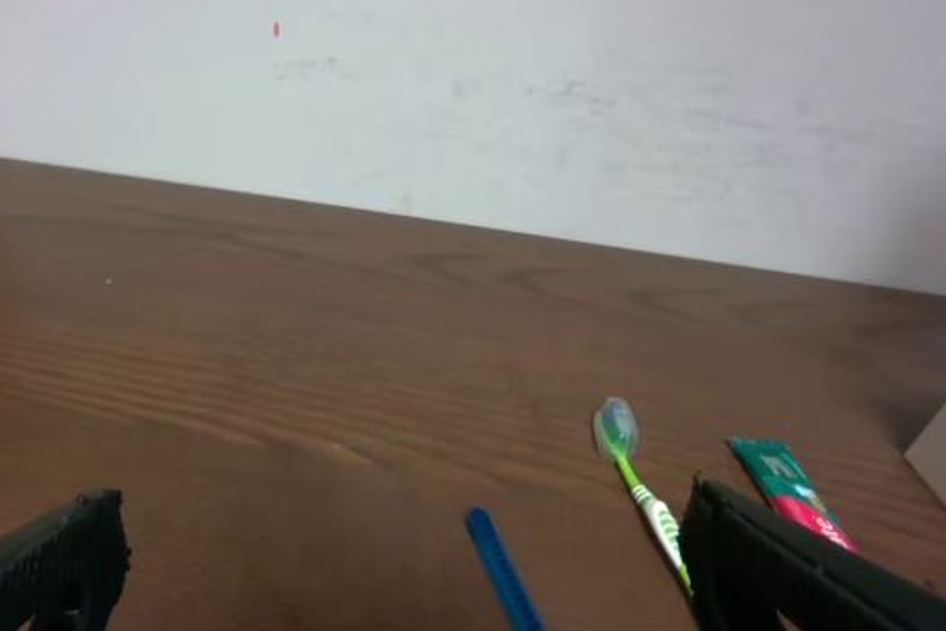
Q: Give the horizontal direction the toothpaste @ [767, 457] has to move in to be centred in the image.
A: left
Q: With respect to the toothbrush @ [614, 423], what is the relative position of the toothpaste @ [767, 457] along the camera's left/right, up/down and forward/back axes? In millimeters, please. Use signs: + is right and down and forward.
A: (90, 20, -1)
